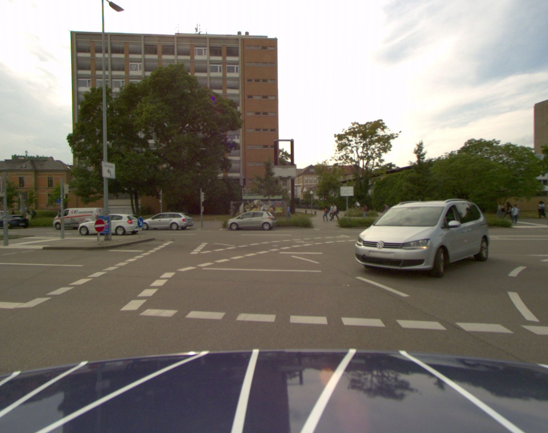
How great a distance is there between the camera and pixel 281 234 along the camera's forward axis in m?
19.1

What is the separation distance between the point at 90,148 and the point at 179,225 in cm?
1672

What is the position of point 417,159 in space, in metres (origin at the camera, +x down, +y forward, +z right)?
(-4.59, 23.42, 11.34)

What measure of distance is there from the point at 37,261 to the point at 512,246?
18267 mm

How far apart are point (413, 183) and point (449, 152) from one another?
1119cm

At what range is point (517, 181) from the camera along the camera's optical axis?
86.2 feet

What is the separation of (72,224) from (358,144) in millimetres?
46953

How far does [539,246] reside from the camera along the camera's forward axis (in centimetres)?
1239

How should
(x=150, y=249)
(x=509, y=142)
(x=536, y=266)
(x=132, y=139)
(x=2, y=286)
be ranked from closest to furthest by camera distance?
(x=2, y=286)
(x=536, y=266)
(x=150, y=249)
(x=509, y=142)
(x=132, y=139)

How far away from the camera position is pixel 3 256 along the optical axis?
1056 cm

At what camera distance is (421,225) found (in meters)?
8.24

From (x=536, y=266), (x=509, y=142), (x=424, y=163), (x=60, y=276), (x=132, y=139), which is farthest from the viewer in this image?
(x=132, y=139)

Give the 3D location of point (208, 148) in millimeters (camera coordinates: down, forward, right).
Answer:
(-8946, 36617, -8746)

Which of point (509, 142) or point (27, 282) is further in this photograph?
point (509, 142)

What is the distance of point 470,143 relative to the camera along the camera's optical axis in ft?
101

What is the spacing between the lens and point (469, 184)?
94.5ft

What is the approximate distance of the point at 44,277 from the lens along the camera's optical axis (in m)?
7.07

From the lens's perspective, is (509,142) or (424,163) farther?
(509,142)

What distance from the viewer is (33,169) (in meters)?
64.8

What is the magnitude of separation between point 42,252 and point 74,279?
6.56 metres

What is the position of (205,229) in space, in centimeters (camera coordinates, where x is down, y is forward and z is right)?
(108, 2390, -585)

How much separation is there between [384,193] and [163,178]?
3252 centimetres

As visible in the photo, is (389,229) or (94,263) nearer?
(389,229)
